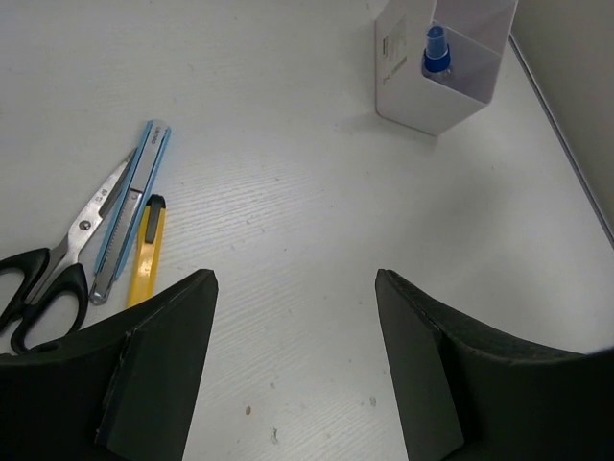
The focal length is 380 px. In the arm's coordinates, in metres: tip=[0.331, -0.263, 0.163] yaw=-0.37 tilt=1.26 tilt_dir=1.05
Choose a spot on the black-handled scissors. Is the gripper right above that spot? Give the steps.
Black-handled scissors: at (54, 273)
Spot straight below the gripper: (217, 319)
Gap right in the image ≈ -0.107 m
Gap up in the image ≈ 0.023 m
Image right, in the arm's axes = (cos(yaw), sin(yaw)) = (cos(-0.37), sin(-0.37)) = (0.932, -0.362)
Image up, in the arm's axes = (-sin(yaw), cos(yaw)) = (0.362, 0.932)
Move = gap right × image right + gap up × image up = -0.107 × (0.932, -0.362) + 0.023 × (0.362, 0.932) = (-0.091, 0.060) m
Target = tip + move = (0.331, -0.263) + (-0.091, 0.060) = (0.240, -0.203) m
Length of the move = √((-0.091)² + 0.060²) = 0.109 m
Lined up (within 0.02 m)? 0.109 ≥ 0.02, so no
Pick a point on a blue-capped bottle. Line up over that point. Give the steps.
Blue-capped bottle: at (437, 58)
Spot straight below the gripper: (217, 319)
Gap right in the image ≈ 0.160 m
Gap up in the image ≈ 0.227 m
Image right, in the arm's axes = (cos(yaw), sin(yaw)) = (cos(-0.37), sin(-0.37)) = (0.932, -0.362)
Image up, in the arm's axes = (-sin(yaw), cos(yaw)) = (0.362, 0.932)
Move = gap right × image right + gap up × image up = 0.160 × (0.932, -0.362) + 0.227 × (0.362, 0.932) = (0.231, 0.154) m
Target = tip + move = (0.331, -0.263) + (0.231, 0.154) = (0.562, -0.109) m
Length of the move = √(0.231² + 0.154²) = 0.278 m
Lined up before moving (within 0.02 m)? 0.278 ≥ 0.02, so no
